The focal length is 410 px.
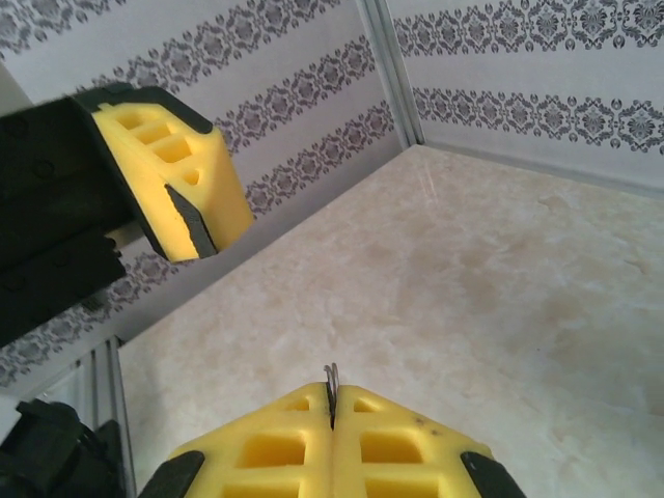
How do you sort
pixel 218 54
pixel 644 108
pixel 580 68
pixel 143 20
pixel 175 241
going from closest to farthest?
pixel 175 241
pixel 644 108
pixel 580 68
pixel 143 20
pixel 218 54

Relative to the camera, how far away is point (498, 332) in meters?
0.45

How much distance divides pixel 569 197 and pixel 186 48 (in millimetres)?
620

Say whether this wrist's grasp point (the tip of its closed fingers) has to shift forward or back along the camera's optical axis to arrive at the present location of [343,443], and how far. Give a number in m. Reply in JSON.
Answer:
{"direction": "back", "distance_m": 0.027}

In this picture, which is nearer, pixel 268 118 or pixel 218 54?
pixel 218 54

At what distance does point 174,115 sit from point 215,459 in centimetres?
10.6

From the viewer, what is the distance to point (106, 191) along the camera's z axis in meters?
0.16

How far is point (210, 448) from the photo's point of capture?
65 millimetres

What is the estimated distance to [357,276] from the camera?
0.61 m

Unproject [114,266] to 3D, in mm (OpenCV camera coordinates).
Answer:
(-87, 5, 163)

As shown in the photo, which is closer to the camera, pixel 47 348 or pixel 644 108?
pixel 644 108

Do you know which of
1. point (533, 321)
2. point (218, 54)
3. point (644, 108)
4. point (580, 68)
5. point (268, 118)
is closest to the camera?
point (533, 321)

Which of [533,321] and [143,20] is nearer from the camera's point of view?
[533,321]

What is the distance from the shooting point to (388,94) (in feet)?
2.78

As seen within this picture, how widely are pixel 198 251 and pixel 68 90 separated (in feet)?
2.05

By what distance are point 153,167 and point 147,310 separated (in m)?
0.73

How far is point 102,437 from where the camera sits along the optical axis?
0.55m

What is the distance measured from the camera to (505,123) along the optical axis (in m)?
0.69

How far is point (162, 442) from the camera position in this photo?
1.678 ft

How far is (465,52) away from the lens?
2.191 ft

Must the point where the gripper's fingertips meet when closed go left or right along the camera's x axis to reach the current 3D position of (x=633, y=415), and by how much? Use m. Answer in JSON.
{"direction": "right", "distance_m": 0.252}

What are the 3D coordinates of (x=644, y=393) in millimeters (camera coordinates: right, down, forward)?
(269, 121, 347)

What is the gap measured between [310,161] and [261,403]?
0.49 metres

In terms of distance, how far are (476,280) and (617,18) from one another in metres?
0.34

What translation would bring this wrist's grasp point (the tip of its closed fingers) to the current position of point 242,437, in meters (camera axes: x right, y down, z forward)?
(-0.016, -0.004, -0.024)

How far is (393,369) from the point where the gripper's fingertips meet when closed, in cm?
38.9

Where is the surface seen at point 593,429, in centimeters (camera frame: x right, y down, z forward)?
(22.1, 14.9, 34.1)
